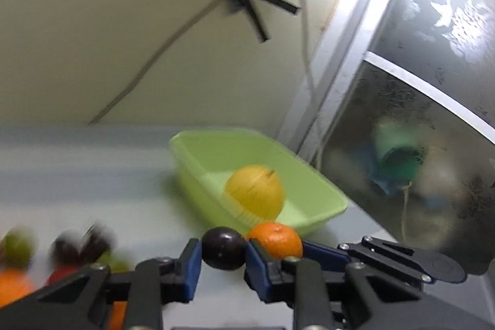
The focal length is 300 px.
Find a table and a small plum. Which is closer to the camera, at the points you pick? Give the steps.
Table: pixel (22, 182), depth ≈ 25.4 cm
Small plum: pixel (223, 252), depth ≈ 13.9 cm
Depths: 13.9 < 25.4
Answer: small plum
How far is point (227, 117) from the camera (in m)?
0.581
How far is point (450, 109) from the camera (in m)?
0.437
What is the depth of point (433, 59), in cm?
44.7
